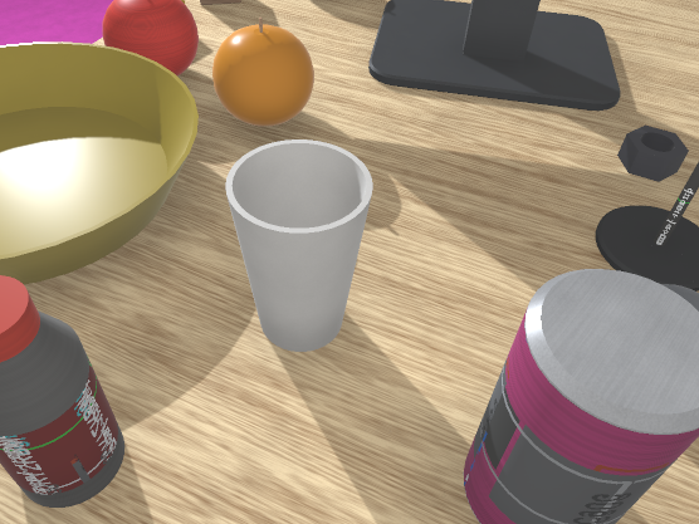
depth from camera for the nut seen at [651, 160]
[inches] 17.7 inches.
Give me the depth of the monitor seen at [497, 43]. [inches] 21.5 inches.
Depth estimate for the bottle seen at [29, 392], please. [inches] 8.5 inches.
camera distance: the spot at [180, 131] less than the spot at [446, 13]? Yes.
